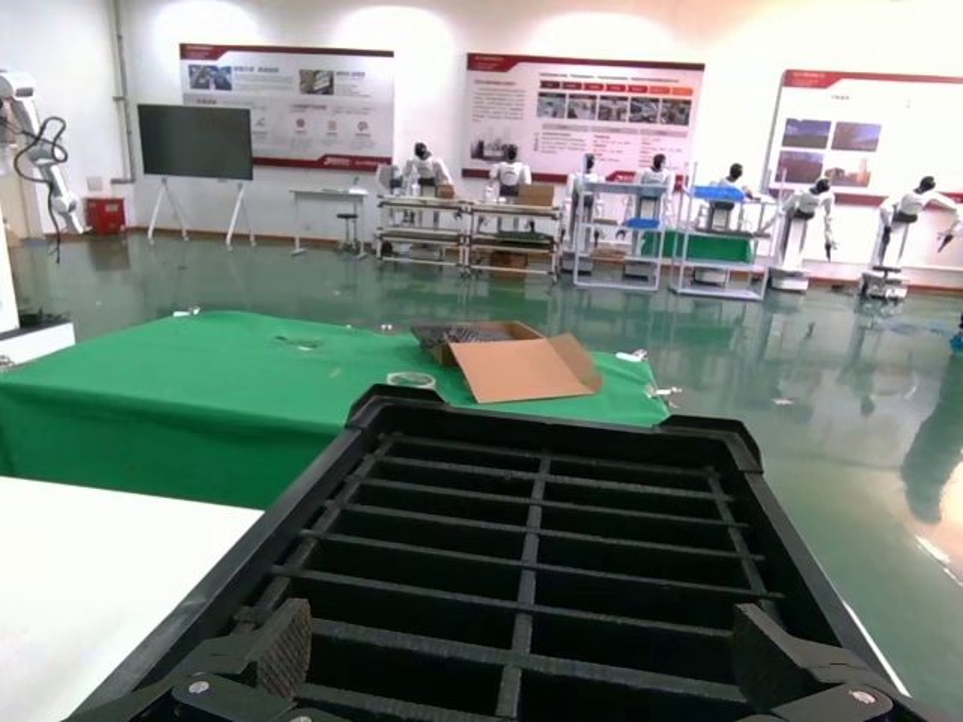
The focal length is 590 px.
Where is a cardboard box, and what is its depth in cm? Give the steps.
Pixel: (530, 369)
Endpoints: (464, 374), (593, 363)
Apparent size = sqrt((593 - 464)^2 + (374 - 363)^2) = 129 px
Real size: about 26.4 cm
Depth = focal length * real size / apparent size = 590 * 26.4 / 129 = 120.7 cm
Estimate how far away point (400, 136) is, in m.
6.823
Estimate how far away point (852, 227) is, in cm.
623.0
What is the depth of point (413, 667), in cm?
26.6
